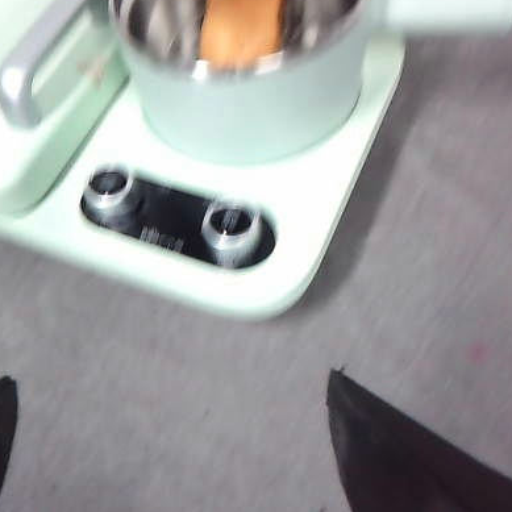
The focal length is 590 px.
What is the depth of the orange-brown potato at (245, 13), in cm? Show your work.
Real span ≈ 4.5 cm
Opposite edges: (206, 10), (282, 16)
Span in the image = √((282 - 206)² + (16 - 10)²) = 76 px
Depth = focal length × real span / span in the image = 590 × 4.5 / 76 = 34.9 cm
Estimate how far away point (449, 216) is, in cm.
40.2
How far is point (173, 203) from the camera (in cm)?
37.9
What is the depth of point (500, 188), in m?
0.405
